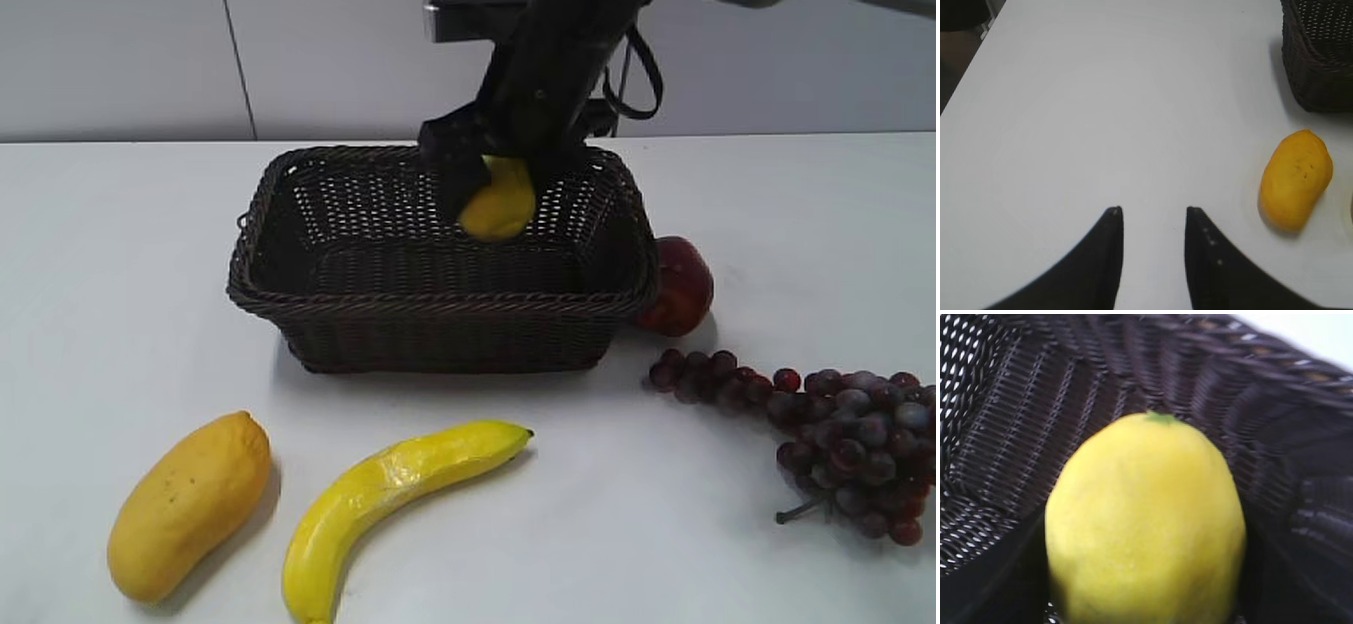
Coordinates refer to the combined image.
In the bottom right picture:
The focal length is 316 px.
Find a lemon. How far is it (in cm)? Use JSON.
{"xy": [1145, 526], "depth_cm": 7.8}
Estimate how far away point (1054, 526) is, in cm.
8.7
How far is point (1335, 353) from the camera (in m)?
0.201
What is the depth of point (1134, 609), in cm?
7.6
